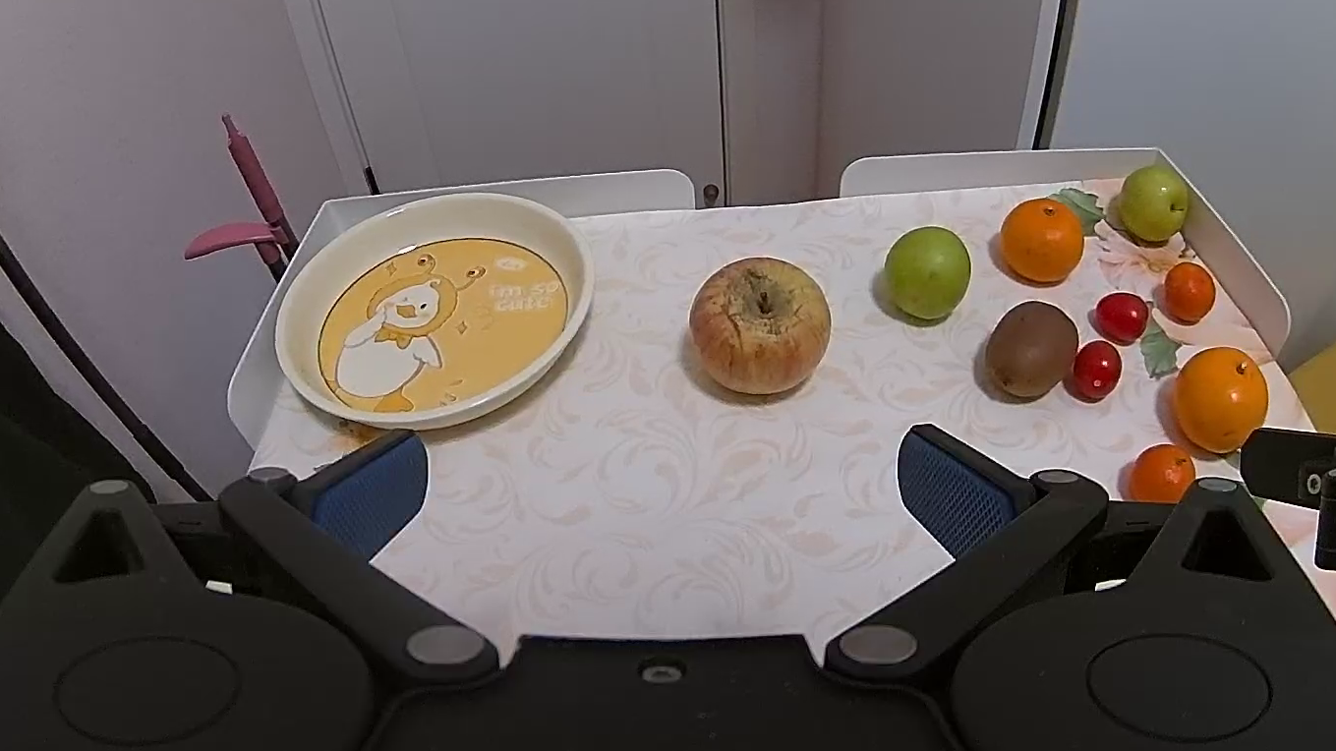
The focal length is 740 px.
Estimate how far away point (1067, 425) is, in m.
0.351
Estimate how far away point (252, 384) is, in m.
0.380
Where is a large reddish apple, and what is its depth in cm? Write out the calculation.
Location: (757, 320)
Edge pixels: (689, 325), (830, 325)
Size in the image = 830 − 689 = 141 px
Physical size ≈ 7.1 cm
Distance from the camera = focal length × physical size / size in the image = 740 × 7.1 / 141 = 37.3 cm
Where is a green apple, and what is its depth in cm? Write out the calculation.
Location: (926, 262)
Edge pixels: (927, 227), (927, 318)
Size in the image = 318 − 227 = 91 px
Physical size ≈ 5.3 cm
Distance from the camera = focal length × physical size / size in the image = 740 × 5.3 / 91 = 43.1 cm
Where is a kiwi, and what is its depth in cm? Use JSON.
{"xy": [1029, 351], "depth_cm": 35.7}
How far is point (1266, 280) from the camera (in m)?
0.362
